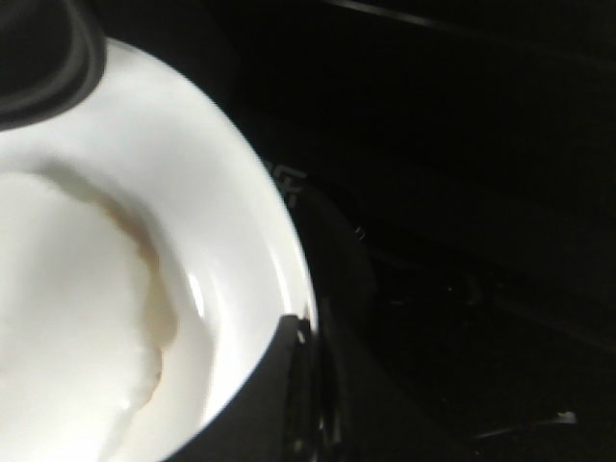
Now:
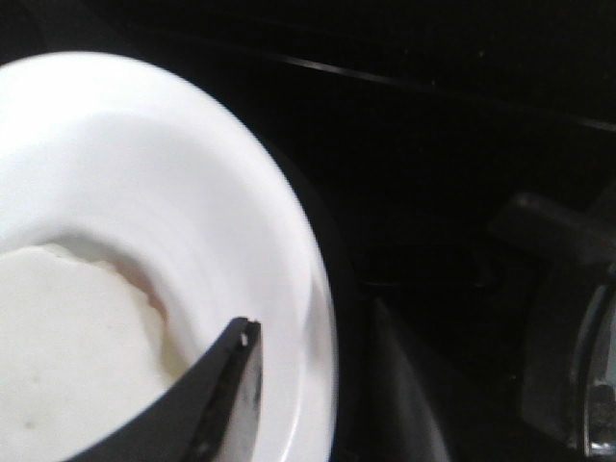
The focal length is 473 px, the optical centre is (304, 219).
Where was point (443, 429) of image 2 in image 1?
on the gripper
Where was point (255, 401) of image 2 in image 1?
on the gripper
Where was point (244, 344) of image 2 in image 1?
on the gripper
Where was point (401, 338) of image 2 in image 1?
on the gripper
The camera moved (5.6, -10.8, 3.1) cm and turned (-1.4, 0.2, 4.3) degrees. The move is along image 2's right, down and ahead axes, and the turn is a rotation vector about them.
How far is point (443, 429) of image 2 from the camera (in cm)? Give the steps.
Match in image 1: it moves with the camera, so can't triangulate
Depth ≈ 6.7 cm
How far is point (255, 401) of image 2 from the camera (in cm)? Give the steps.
Match in image 1: it moves with the camera, so can't triangulate
Depth ≈ 10.7 cm
